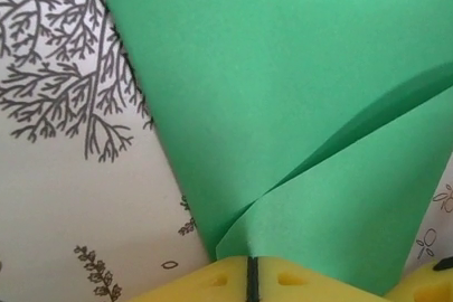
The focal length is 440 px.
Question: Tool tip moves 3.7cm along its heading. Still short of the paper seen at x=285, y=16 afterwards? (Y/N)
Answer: N

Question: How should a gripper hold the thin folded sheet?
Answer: Gently, to avoid creasing or tearing it.

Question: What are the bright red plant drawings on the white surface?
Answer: The plant drawings are not bright red; they are dark grey or brownish.

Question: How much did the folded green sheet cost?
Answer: Can't tell from the photo.

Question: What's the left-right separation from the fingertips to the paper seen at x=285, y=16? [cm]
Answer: I'd say 0.7cm to the right.

